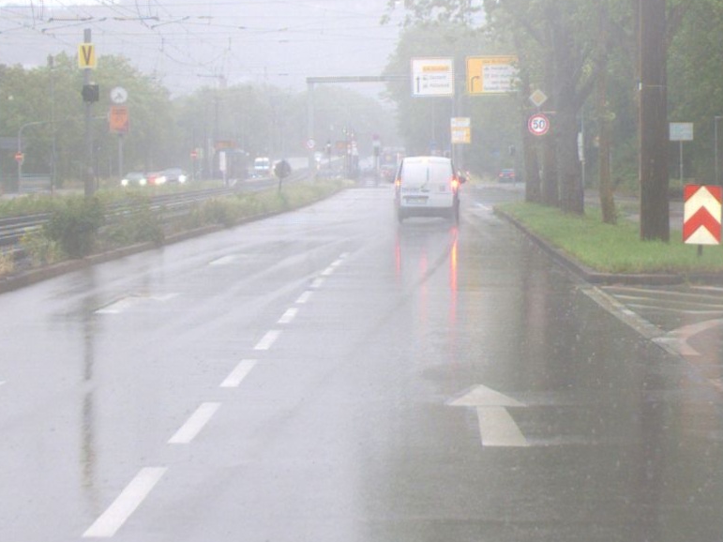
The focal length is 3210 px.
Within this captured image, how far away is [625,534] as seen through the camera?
147 feet

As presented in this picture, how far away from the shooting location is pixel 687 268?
4100 centimetres

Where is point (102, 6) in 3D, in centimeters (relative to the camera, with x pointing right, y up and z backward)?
(-414, 420, -5139)

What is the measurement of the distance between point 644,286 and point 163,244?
17.0m

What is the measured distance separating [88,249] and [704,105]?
29.6 feet

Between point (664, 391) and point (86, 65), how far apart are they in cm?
1202

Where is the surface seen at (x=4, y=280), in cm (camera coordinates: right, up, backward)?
(-402, -11, -3630)

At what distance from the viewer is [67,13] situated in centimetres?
5124

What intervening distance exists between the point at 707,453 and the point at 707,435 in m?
0.23

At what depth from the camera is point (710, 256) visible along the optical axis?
41.3 meters

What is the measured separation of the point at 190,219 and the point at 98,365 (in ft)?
23.3

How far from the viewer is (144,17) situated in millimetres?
51402

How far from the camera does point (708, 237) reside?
41.1 m

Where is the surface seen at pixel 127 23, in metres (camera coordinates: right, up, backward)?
(-3.75, 3.93, -51.45)

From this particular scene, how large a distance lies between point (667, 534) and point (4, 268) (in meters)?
11.1

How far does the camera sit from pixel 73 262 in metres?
44.5

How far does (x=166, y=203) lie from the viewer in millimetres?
57807

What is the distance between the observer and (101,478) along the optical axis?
5155 cm
